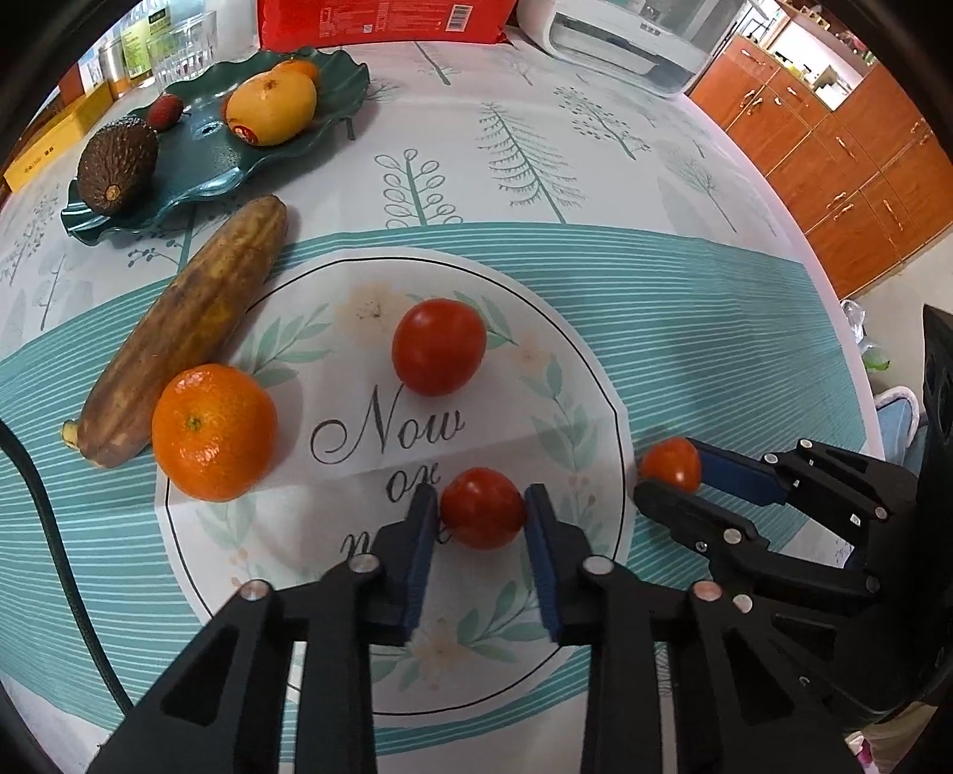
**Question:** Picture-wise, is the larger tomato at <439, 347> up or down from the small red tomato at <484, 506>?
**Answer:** Up.

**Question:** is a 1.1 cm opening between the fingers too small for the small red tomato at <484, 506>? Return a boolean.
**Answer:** True

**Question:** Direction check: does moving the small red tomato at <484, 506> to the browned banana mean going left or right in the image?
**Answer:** Left.

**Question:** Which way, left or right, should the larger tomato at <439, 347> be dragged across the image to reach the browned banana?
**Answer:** Left.

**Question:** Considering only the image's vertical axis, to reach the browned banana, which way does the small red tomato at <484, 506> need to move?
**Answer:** Up.

